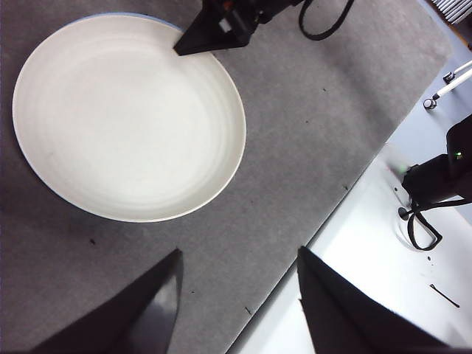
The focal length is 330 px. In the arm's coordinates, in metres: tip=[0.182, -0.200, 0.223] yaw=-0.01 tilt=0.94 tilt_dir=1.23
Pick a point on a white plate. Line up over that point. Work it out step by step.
White plate: pixel (126, 119)
Spot straight below the gripper: (148, 319)
Gap right in the image ≈ -0.050 m
Gap up in the image ≈ 0.182 m
Image right, in the arm's axes = (cos(yaw), sin(yaw)) = (cos(-0.01), sin(-0.01)) = (1.000, -0.010)
Image up, in the arm's axes = (-sin(yaw), cos(yaw)) = (0.010, 1.000)
Move = gap right × image right + gap up × image up = -0.050 × (1.000, -0.010) + 0.182 × (0.010, 1.000) = (-0.048, 0.182) m
New position = tip + move = (0.182, -0.200) + (-0.048, 0.182) = (0.134, -0.018) m
Distance to move = √((-0.048)² + 0.182²) = 0.188 m
Lined up before moving (within 0.02 m)? 0.188 ≥ 0.02, so no
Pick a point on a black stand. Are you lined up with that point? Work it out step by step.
Black stand: pixel (435, 181)
Spot straight below the gripper: (148, 319)
Gap right in the image ≈ 0.363 m
Gap up in the image ≈ 0.190 m
Image right, in the arm's axes = (cos(yaw), sin(yaw)) = (cos(-0.01), sin(-0.01)) = (1.000, -0.010)
Image up, in the arm's axes = (-sin(yaw), cos(yaw)) = (0.010, 1.000)
Move = gap right × image right + gap up × image up = 0.363 × (1.000, -0.010) + 0.190 × (0.010, 1.000) = (0.365, 0.186) m
New position = tip + move = (0.182, -0.200) + (0.365, 0.186) = (0.547, -0.014) m
Distance to move = √(0.365² + 0.186²) = 0.410 m
Lined up (within 0.02 m)? 0.410 ≥ 0.02, so no
